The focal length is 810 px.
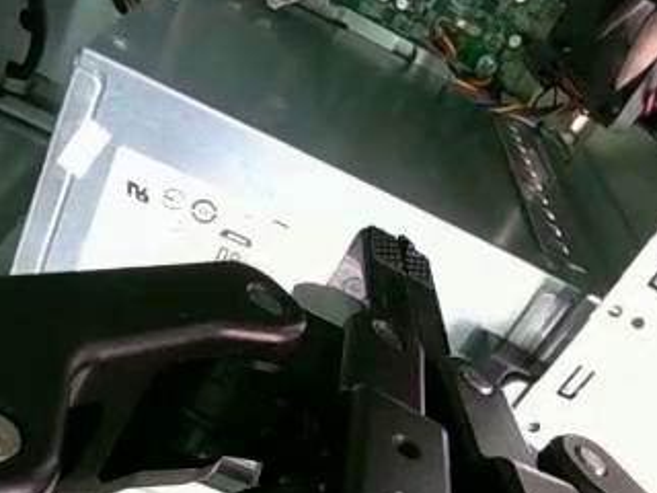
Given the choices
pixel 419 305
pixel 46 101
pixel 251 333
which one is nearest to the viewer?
pixel 251 333

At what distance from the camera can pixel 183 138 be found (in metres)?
0.203

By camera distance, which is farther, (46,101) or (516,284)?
(46,101)

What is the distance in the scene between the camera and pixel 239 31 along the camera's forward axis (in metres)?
0.260

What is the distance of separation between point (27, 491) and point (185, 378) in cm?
3.8

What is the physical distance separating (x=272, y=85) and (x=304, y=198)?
0.044 m

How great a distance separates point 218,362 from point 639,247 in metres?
0.127

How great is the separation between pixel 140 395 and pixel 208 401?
0.039 feet

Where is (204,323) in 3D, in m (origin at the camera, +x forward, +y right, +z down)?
(0.101, -0.015, 0.010)

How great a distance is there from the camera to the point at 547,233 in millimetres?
238

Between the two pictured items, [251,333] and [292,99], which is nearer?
[251,333]

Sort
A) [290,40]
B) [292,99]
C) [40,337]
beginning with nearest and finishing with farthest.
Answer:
1. [40,337]
2. [292,99]
3. [290,40]

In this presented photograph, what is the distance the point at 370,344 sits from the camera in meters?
0.117

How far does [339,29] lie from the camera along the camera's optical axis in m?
0.322

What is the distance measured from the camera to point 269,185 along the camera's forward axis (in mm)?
207

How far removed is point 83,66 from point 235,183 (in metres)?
0.044

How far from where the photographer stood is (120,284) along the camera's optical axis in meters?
0.101

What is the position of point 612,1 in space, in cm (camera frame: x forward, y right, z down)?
(25.3, 8.6, -7.4)

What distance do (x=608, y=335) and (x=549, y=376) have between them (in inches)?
0.74

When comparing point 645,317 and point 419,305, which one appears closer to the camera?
point 419,305

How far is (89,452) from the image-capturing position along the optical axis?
9.3 centimetres

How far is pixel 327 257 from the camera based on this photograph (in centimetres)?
21.5

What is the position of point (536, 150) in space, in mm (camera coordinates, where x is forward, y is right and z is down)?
(313, 79, -36)
